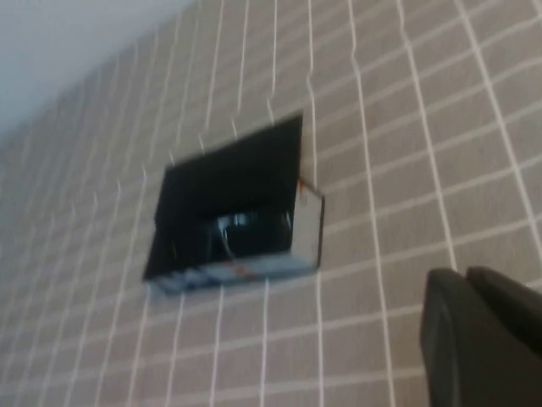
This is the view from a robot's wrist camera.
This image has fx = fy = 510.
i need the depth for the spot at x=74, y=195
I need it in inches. Somewhere near 27.1 in.
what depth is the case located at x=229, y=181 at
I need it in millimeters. Approximately 440 mm.
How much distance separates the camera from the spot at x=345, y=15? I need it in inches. 19.3 in, roughly.
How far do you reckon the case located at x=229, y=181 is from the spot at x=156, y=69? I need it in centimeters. 33.5 cm
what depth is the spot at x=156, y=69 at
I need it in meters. Maybe 0.705 m.
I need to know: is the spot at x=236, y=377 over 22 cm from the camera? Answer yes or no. Yes.
